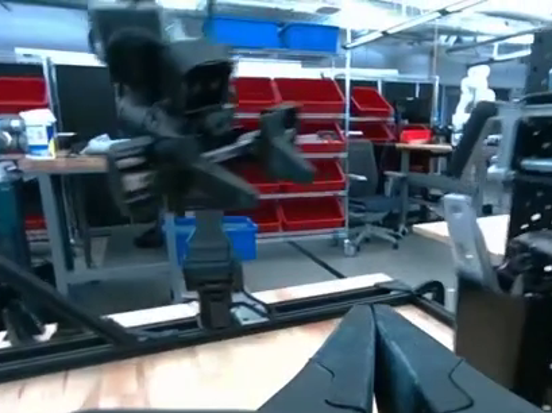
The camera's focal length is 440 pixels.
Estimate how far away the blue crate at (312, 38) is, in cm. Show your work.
True size ≈ 47.3 cm
Edge pixels: (281, 35), (337, 40)
Size in the image = √((337 − 281)² + (40 − 35)²) = 56 px
Depth = focal length × true size / size in the image = 440 × 47.3 / 56 = 371.6 cm
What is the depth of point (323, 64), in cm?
403.0
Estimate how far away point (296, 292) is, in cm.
90.2
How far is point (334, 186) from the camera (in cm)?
392.7
